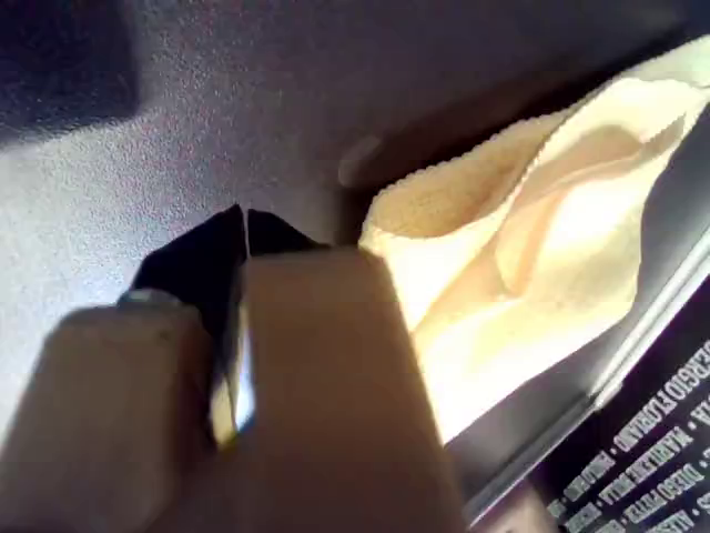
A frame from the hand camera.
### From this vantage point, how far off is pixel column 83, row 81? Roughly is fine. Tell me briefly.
The camera sees pixel column 83, row 81 at a depth of 0.09 m.

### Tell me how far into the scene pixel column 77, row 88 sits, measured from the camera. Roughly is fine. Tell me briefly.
Along the camera's viewing axis, pixel column 77, row 88 is 0.09 m out.

